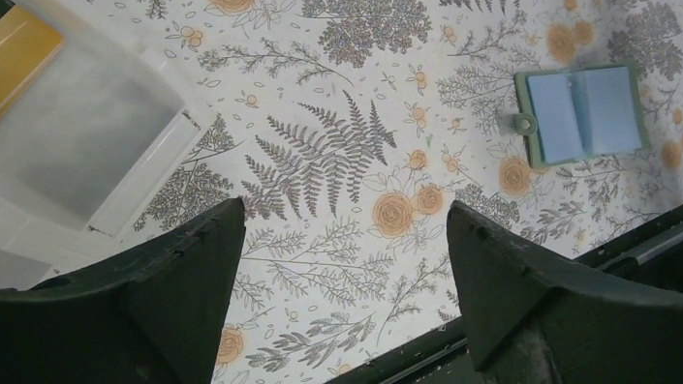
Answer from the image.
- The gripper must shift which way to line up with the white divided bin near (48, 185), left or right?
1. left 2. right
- 1. left
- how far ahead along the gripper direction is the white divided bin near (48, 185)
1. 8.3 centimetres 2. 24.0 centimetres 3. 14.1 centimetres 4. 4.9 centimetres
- 1. 8.3 centimetres
